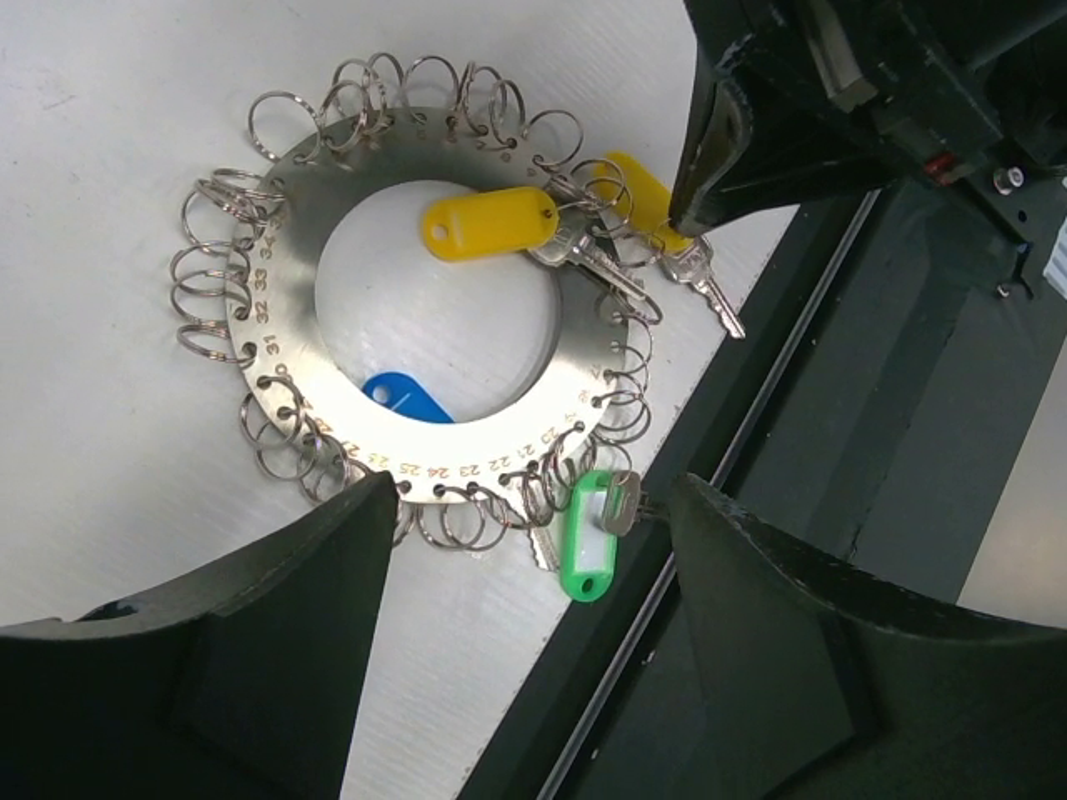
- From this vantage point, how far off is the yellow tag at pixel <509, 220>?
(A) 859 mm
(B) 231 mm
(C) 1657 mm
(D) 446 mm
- B
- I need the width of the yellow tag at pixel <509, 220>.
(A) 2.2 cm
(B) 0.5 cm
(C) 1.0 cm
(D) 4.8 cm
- A
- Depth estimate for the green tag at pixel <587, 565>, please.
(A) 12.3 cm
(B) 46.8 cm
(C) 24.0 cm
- C
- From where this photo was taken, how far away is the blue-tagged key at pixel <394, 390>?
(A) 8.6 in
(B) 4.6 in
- A
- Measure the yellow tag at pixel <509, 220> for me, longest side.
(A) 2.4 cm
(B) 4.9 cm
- B
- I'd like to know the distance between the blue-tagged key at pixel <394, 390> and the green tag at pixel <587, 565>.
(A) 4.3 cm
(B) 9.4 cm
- B
